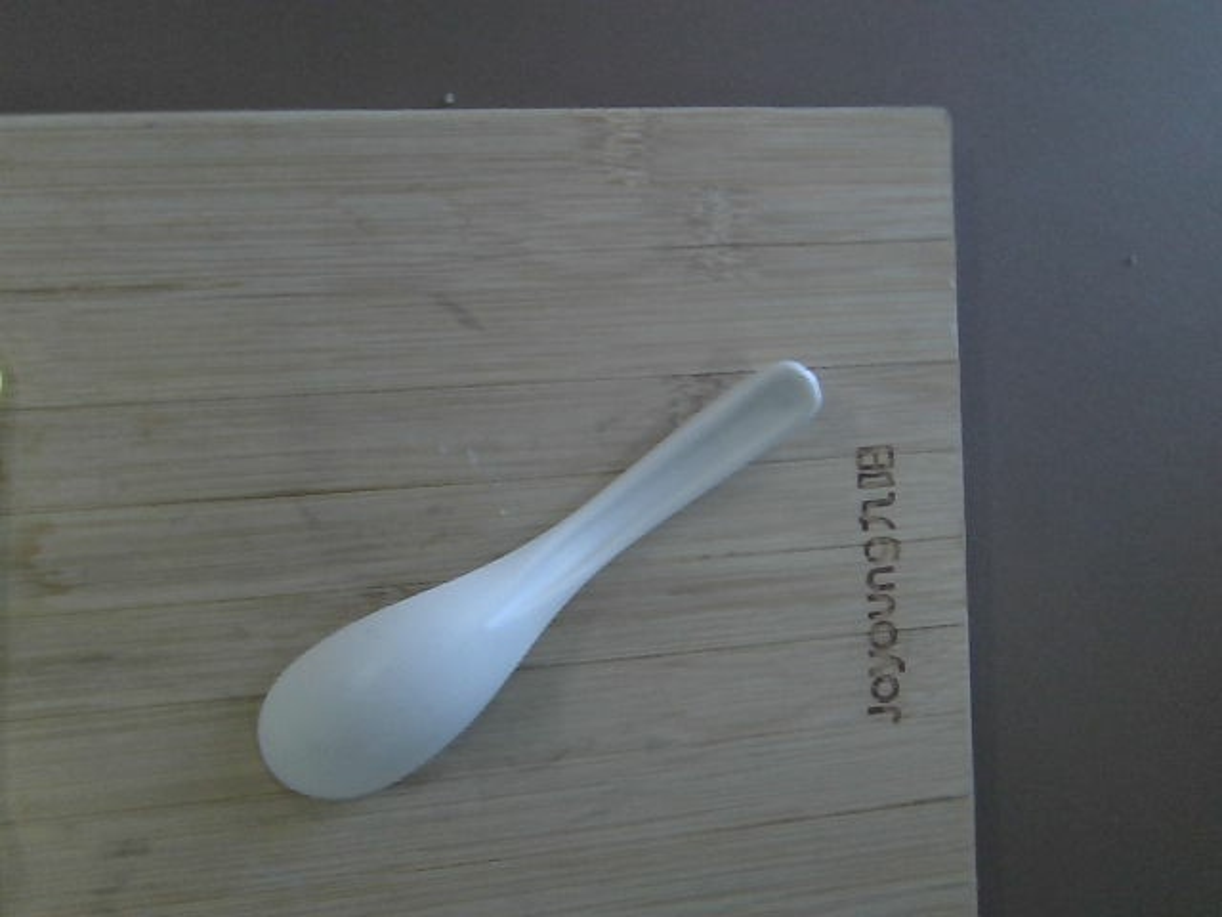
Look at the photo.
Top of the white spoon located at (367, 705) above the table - 3 centimeters
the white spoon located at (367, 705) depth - 19 centimeters
